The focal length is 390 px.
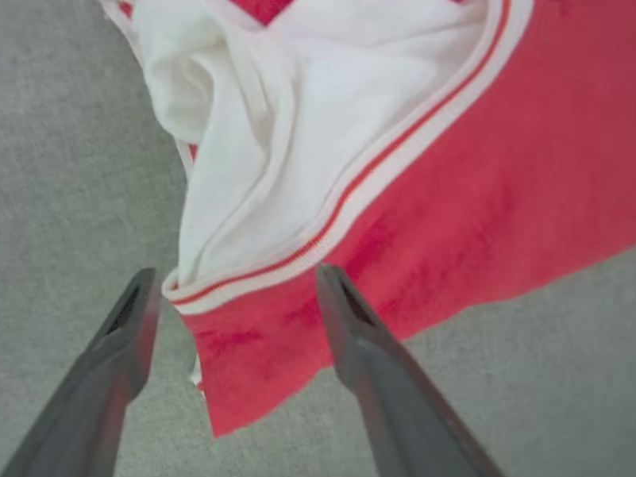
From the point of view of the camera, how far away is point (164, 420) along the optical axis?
15.3cm

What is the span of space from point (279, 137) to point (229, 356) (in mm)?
85

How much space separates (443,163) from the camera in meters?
0.145

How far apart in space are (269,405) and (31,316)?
0.102 m

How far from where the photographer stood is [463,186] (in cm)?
14.8

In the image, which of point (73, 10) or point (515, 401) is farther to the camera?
point (515, 401)

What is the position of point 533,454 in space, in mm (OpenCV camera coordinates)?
(91, 92, 186)

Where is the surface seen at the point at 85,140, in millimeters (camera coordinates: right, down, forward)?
(-87, -37, 132)

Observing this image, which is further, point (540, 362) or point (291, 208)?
point (540, 362)

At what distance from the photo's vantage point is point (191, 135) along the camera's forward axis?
0.383 feet

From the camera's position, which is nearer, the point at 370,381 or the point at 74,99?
the point at 370,381

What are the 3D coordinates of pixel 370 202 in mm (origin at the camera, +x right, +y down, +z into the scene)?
(17, -13, 140)

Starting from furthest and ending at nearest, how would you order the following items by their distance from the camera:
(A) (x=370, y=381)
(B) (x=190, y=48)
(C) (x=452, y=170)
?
(C) (x=452, y=170) > (B) (x=190, y=48) > (A) (x=370, y=381)

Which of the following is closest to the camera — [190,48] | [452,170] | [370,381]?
[370,381]

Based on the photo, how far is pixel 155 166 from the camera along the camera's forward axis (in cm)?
13.6

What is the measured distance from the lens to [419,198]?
0.146m

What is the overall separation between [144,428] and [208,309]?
0.064 meters

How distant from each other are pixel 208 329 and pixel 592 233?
0.148m

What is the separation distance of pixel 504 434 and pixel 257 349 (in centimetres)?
11.3

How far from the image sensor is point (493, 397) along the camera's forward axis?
0.579ft

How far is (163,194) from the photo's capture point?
0.453 ft

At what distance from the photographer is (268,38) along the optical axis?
11.5cm

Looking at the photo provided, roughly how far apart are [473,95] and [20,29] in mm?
167
